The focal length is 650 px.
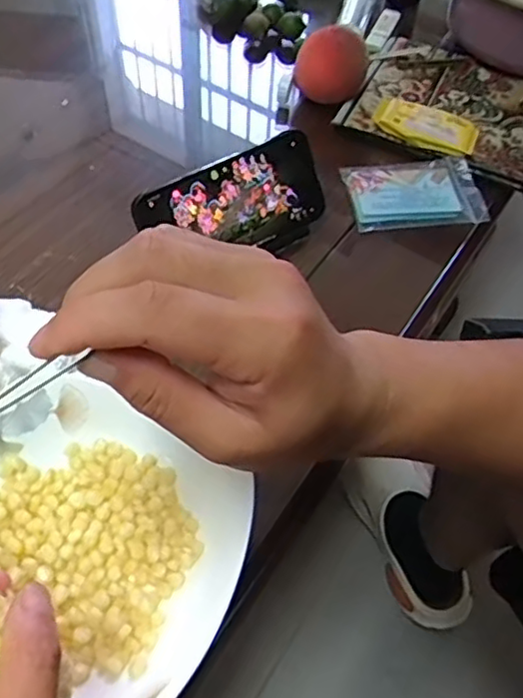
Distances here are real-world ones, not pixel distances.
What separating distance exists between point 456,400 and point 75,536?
23.1cm

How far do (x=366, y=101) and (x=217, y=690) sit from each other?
0.70 metres

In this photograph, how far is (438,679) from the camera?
0.82 meters

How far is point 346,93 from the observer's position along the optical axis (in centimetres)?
64.6

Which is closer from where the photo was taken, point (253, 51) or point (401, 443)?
point (401, 443)

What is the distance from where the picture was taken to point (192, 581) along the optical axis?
37.4cm

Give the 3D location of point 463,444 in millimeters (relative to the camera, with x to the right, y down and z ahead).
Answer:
(93, 44, 306)

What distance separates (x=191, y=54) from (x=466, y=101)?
7.515 feet

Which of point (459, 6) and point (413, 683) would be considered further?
point (413, 683)

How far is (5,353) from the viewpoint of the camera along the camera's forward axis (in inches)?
17.39

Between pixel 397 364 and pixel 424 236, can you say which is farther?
pixel 424 236

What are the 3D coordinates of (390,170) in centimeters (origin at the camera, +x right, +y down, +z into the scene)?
(12.0, -16.7, 60.0)

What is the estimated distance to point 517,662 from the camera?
82.2 centimetres

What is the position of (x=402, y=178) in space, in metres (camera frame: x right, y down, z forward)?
(0.131, -0.158, 0.597)

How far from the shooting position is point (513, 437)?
313mm

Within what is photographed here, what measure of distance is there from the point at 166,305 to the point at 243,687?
0.73 meters

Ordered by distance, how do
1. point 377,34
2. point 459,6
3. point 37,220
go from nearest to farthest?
point 37,220 → point 459,6 → point 377,34

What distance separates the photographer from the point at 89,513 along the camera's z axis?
393 mm

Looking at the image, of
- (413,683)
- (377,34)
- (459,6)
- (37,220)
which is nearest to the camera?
(37,220)

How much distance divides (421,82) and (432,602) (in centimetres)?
63.2

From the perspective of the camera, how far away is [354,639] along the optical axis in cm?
84.2

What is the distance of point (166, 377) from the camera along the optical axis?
9.33 inches

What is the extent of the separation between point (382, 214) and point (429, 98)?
0.19 meters
